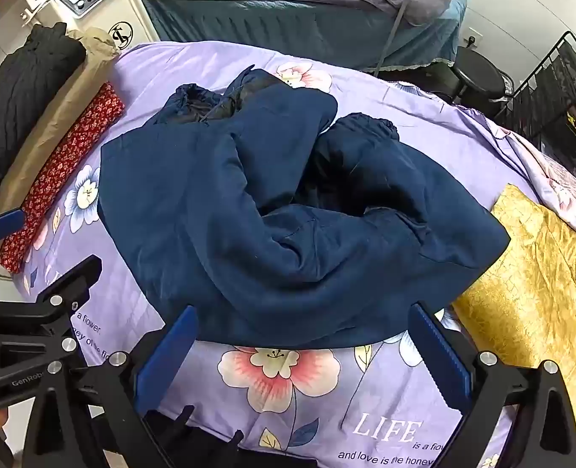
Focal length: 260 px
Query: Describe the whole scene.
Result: A crumpled dark blue garment lies on a lilac sheet printed with flowers and text. Black gripper parts with blue pads reach in from the lower edges, and more fabric sits to either side, including a red patterned piece on the left and a shiny gold one on the right. Part of a black chair is visible in the background.
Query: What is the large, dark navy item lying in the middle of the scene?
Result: A garment
Query: So how far away from us is the spot at x=370, y=98 in this picture?
Result: 45.5 cm.
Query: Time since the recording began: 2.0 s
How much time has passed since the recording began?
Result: 2.0 seconds have passed since the recording began.
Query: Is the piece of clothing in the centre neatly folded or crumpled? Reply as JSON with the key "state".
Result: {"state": "crumpled"}
